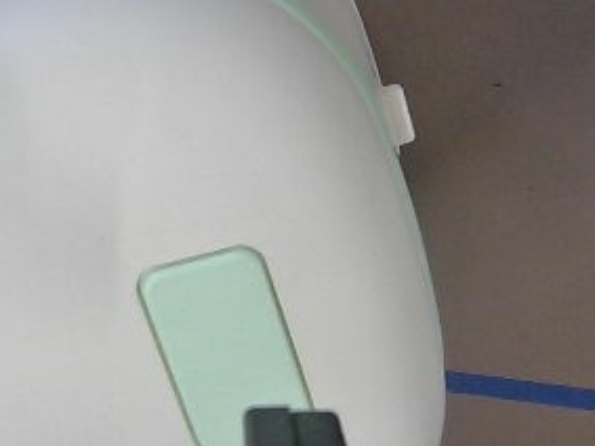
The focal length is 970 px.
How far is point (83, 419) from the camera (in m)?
0.20
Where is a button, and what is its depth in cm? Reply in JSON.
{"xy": [223, 352], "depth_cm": 19.1}
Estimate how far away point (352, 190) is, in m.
0.19
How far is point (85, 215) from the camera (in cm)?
18.4
